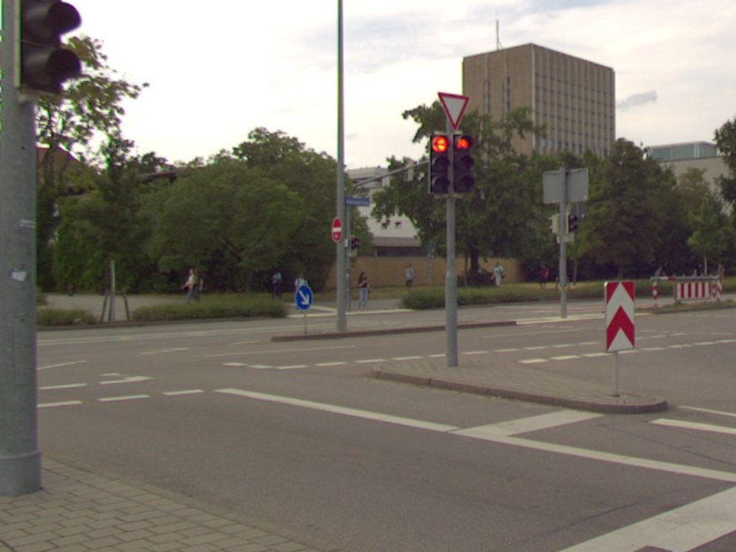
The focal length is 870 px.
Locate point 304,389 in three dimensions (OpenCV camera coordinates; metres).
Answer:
(-0.74, 1.38, 11.39)

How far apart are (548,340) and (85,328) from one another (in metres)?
19.1

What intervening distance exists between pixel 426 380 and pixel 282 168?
105 feet

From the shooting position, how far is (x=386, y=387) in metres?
11.5

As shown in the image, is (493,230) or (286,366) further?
(493,230)

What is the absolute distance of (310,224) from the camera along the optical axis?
39882 millimetres

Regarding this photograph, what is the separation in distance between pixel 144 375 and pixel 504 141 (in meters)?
43.6

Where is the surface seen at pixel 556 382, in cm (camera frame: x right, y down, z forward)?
(234, 129, 1066)

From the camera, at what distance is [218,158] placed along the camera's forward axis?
43.2 metres

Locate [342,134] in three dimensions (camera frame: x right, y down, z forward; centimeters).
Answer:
(-55, -337, 2168)

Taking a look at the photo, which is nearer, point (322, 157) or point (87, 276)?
point (322, 157)

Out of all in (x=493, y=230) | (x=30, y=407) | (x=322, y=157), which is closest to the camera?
(x=30, y=407)

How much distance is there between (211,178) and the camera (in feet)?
138

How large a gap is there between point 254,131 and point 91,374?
1235 inches

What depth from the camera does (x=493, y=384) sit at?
34.9 ft

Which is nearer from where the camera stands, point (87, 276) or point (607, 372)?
point (607, 372)

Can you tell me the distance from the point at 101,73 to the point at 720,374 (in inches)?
2114

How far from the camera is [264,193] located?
131ft

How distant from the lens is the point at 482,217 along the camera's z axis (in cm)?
5015

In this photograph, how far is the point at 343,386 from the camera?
11.6 metres

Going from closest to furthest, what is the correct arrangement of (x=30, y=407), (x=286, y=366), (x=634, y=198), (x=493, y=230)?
(x=30, y=407) < (x=286, y=366) < (x=493, y=230) < (x=634, y=198)

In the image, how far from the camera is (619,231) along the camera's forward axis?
210 ft

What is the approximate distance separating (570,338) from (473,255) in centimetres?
3856
